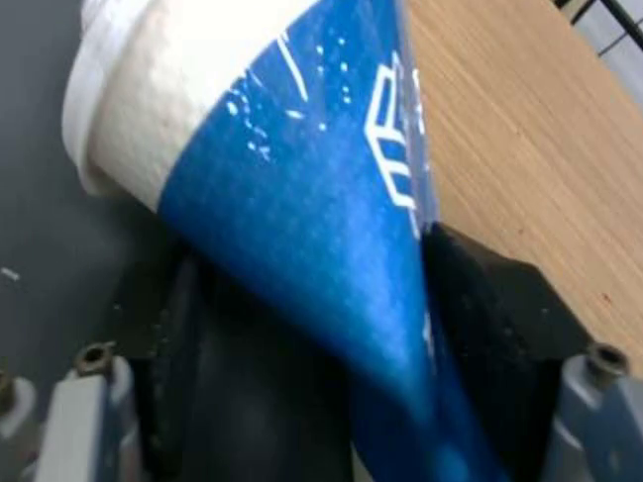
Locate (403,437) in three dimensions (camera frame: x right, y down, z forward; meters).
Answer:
(0.018, 0.033, 0.108)

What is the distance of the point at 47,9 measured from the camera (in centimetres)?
13.5

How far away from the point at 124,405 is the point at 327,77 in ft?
0.19

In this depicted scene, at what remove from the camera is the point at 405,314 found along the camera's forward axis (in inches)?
3.94

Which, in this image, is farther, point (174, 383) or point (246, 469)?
point (246, 469)

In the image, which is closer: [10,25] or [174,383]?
[174,383]

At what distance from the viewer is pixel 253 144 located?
88 millimetres

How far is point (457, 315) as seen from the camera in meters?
0.11

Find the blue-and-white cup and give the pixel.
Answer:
(296, 176)

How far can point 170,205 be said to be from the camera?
9.4 cm

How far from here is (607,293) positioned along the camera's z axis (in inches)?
9.53

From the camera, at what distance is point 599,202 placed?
27.3cm

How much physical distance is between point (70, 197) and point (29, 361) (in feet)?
0.11

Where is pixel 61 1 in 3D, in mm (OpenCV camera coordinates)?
(-79, -55, 138)

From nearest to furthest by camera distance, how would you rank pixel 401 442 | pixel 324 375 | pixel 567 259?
pixel 401 442 < pixel 324 375 < pixel 567 259

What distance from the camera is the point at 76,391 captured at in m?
0.07

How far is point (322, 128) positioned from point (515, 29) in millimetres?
257

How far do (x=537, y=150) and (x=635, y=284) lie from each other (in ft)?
0.23
